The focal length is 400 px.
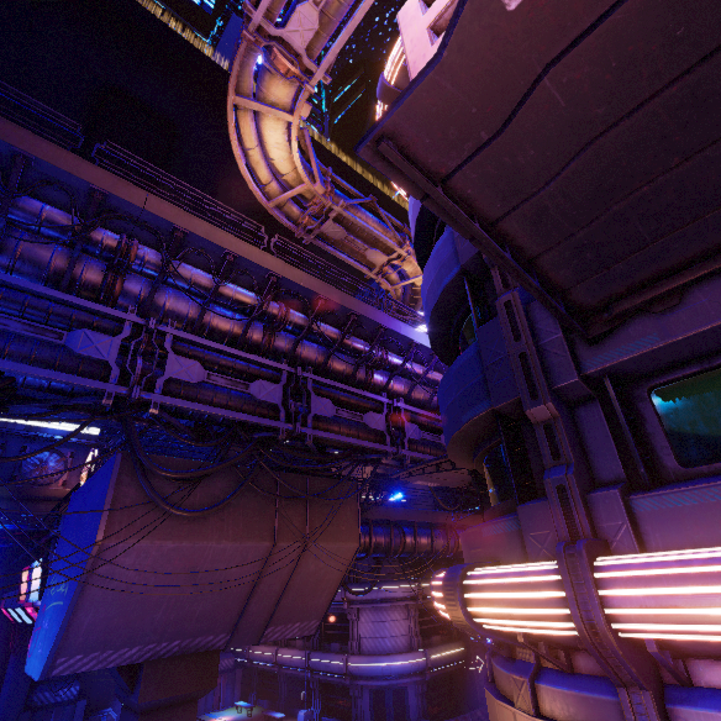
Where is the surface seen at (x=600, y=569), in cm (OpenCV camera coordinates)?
(252, 220, 404)

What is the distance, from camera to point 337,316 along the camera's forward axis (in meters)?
15.3

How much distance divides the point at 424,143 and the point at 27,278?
38.0 feet

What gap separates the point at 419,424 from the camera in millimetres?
18868

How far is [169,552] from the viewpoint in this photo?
1269 centimetres

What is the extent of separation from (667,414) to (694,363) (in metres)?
0.74

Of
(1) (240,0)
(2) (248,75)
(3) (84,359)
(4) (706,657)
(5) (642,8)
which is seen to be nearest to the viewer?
(5) (642,8)

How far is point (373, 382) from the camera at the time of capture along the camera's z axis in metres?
17.6

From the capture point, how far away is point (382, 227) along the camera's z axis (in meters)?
19.6

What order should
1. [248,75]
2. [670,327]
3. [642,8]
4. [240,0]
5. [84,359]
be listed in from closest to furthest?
[642,8], [670,327], [84,359], [248,75], [240,0]

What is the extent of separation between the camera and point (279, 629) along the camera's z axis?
16517 mm

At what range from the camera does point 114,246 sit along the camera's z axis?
1095 cm

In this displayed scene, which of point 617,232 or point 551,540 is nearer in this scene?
point 617,232

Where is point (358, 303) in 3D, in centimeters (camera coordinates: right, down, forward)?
(-6, -223, 1551)

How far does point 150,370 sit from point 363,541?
546 inches

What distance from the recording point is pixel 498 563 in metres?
5.77

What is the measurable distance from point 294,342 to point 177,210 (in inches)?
223

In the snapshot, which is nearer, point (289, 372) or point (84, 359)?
point (84, 359)

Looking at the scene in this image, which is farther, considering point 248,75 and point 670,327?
point 248,75

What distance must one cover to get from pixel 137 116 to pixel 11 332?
59.7 meters

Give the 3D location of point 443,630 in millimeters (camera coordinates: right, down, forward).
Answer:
(6881, 22259, 31935)

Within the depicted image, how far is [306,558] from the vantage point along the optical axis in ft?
52.3

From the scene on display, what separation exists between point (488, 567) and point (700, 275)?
4.53 m
